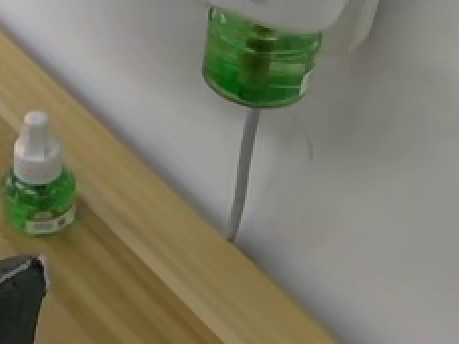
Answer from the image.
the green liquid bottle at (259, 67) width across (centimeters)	4.1
